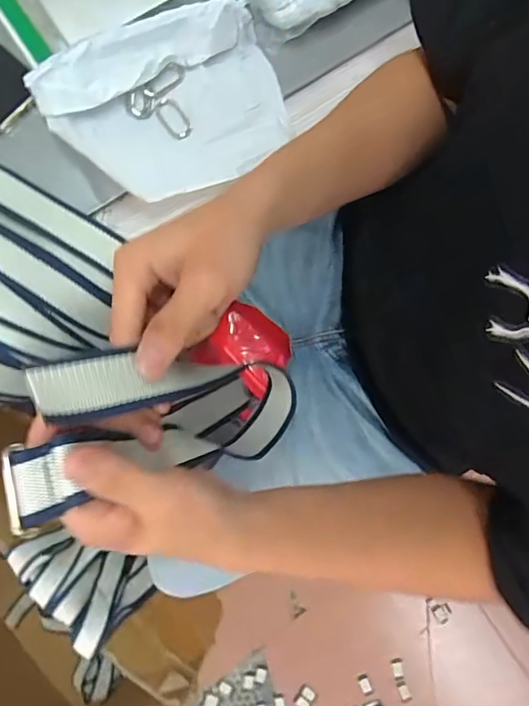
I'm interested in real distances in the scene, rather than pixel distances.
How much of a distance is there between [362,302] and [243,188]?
0.842ft

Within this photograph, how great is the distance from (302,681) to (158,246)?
1142 millimetres

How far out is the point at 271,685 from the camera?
1140 mm

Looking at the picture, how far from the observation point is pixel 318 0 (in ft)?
1.465

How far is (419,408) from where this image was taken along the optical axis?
1.760ft

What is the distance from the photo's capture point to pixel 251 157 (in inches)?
17.10

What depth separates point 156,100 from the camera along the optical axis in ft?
1.492

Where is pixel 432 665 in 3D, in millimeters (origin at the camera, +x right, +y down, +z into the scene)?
(360, 663, 1157)

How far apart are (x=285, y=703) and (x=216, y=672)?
15.9 cm

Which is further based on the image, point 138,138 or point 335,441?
point 335,441

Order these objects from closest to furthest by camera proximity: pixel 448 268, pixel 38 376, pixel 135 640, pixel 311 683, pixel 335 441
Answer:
1. pixel 38 376
2. pixel 448 268
3. pixel 335 441
4. pixel 135 640
5. pixel 311 683

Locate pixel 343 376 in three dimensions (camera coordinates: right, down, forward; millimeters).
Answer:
(84, 23, 539)

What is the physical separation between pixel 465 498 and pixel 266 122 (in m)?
0.370

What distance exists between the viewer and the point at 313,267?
537 mm

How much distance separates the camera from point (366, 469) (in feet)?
1.820

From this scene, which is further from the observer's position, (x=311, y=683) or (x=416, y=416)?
(x=311, y=683)

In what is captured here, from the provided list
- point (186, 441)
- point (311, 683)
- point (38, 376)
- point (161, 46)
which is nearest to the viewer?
point (38, 376)

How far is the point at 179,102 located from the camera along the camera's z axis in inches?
17.99

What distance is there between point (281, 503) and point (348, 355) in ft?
0.715

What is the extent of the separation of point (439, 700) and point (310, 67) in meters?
1.258

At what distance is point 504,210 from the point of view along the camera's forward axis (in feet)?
1.542

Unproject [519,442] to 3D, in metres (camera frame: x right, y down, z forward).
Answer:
(0.240, 0.081, 0.487)

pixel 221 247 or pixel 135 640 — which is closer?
pixel 221 247
